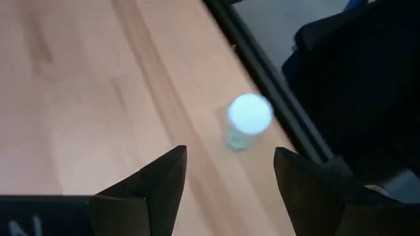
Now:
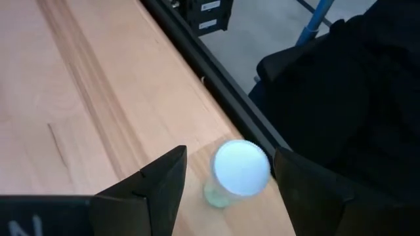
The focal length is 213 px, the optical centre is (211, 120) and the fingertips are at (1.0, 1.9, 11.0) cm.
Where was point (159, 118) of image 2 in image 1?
[194, 77]
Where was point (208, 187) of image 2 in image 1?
[229, 133]
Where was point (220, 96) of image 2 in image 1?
[248, 62]
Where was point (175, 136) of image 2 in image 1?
[206, 92]
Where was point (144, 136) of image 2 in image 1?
[182, 91]
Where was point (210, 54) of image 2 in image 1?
[242, 23]
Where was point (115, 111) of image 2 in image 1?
[160, 69]
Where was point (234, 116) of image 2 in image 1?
[259, 81]
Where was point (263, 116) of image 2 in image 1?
[289, 89]
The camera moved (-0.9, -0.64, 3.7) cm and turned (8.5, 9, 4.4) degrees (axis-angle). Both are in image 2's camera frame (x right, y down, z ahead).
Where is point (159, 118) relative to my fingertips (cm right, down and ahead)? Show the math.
Same point in image 1: (194, 77)
Lens distortion: small
Corrected for the turn = (194, 77) rotated by (-8.5, -9, -4.4) degrees = (158, 111)
Disparity in y = 111 - 118 = -7 px, too small to triangulate
Depth ≈ 17.6 cm
Right of the camera = (x - centre x) · depth / focal length = (159 - 211) · 17.6 / 213 = -4.3 cm
Down from the camera = (y - centre y) · depth / focal length = (118 - 120) · 17.6 / 213 = -0.2 cm
Offset = (right, down, depth) - fingertips = (-4.3, -0.2, 17.6) - (1.0, 1.9, 11.0) = (-5.3, -2.1, 6.6) cm
Between the fingers? no
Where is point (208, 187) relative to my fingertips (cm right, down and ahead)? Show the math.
Same point in image 1: (229, 133)
Lens distortion: small
Corrected for the turn = (229, 133) rotated by (-8.5, -9, -4.4) degrees = (198, 165)
Disparity in y = 165 - 187 = -22 px
Pixels from centre = 165 - 120 = 45 px
Depth = (focal length · move down - pixels from centre · move ahead) / disparity = (213 · (-0.64) - 45 · 3.7) / (-22) = (-136.32 - 166.5) / (-22) = -302.82 / (-22) = 13.8 cm
Right of the camera = (x - centre x) · depth / focal length = (208 - 211) · 13.8 / 213 = -0.2 cm
Down from the camera = (y - centre y) · depth / focal length = (187 - 120) · 13.8 / 213 = 4.3 cm
Offset = (right, down, depth) - fingertips = (-0.2, 4.3, 13.8) - (1.0, 1.9, 11.0) = (-1.2, 2.4, 2.8) cm
Between the fingers? no
